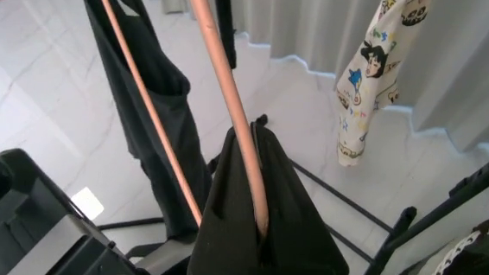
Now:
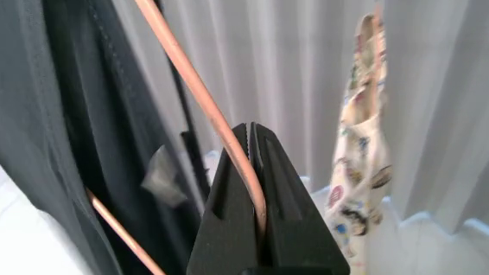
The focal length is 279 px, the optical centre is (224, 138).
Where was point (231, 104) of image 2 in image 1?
out of view
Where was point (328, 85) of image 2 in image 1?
out of view
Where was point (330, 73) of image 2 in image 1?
out of view
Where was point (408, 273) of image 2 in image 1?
[402, 176]
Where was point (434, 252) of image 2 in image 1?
[435, 164]
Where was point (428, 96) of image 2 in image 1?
out of view
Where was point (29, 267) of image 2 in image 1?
[61, 108]
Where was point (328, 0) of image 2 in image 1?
out of view
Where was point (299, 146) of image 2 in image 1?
[335, 37]
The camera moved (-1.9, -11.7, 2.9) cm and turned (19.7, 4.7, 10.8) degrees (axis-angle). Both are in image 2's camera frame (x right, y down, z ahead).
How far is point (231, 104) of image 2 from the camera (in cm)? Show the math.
In image 1: out of view, so can't triangulate
Depth ≈ 144.1 cm
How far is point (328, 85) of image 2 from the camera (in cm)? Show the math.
In image 1: out of view, so can't triangulate
Depth ≈ 109.8 cm
